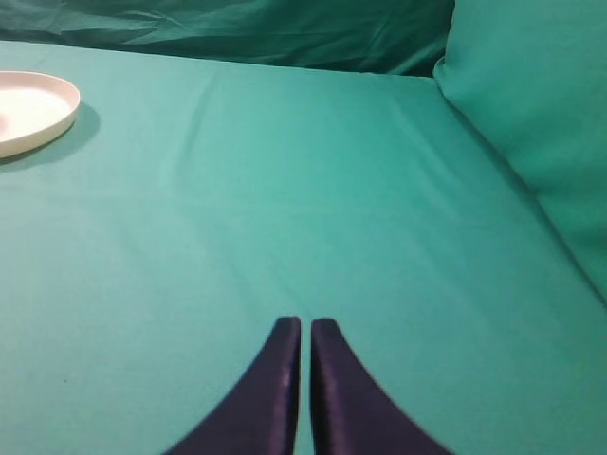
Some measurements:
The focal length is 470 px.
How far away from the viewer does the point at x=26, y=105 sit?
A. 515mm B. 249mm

A

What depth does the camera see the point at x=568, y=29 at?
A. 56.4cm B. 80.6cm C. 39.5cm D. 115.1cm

C

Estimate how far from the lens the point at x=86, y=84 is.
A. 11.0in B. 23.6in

B

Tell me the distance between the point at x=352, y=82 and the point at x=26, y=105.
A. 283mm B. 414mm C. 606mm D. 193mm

B

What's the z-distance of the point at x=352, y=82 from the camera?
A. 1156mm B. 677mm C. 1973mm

B

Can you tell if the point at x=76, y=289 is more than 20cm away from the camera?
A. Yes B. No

A

